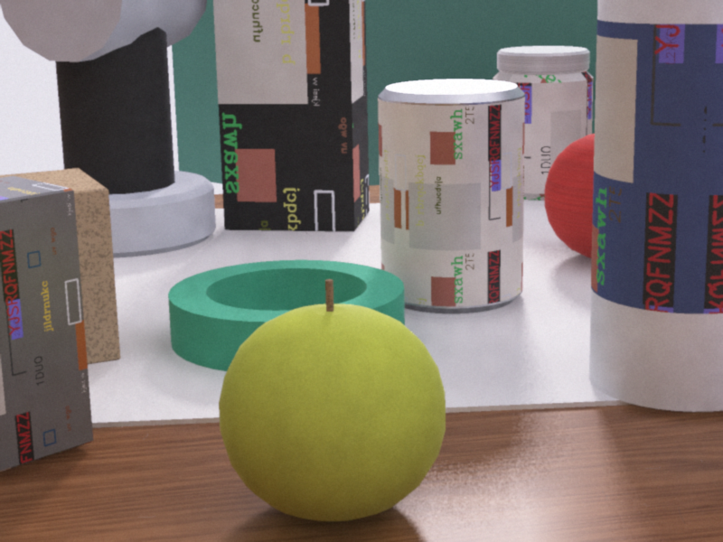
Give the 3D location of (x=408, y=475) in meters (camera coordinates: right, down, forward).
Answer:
(0.015, 0.064, 0.400)

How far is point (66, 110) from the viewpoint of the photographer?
784 millimetres

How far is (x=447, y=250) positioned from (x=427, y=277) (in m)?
0.017

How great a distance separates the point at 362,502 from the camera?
0.397 meters

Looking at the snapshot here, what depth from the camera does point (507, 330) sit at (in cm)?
61.4

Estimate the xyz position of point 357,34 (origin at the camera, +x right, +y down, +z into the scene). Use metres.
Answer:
(-0.003, -0.152, 0.824)

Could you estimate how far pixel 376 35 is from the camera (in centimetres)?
531.8

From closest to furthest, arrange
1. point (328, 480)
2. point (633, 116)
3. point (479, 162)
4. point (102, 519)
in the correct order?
point (328, 480)
point (102, 519)
point (633, 116)
point (479, 162)

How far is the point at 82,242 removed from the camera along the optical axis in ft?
1.846

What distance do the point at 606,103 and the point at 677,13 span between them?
1.85 inches

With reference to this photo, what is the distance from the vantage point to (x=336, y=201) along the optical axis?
0.825 metres

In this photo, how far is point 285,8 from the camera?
79.9cm

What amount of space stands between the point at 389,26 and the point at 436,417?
16.296 feet

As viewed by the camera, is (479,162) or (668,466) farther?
(479,162)

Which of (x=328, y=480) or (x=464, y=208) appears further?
(x=464, y=208)

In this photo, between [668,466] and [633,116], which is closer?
[668,466]

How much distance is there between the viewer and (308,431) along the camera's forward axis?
1.264 feet

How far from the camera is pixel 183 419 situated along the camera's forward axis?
508 millimetres

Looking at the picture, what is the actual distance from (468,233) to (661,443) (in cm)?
18.2

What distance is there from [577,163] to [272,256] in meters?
0.189

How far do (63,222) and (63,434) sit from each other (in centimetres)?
7.9

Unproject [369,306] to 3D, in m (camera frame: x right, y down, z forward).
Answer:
(0.003, 0.016, 0.571)

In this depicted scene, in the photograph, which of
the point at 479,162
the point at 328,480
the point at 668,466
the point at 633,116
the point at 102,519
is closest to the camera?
the point at 328,480
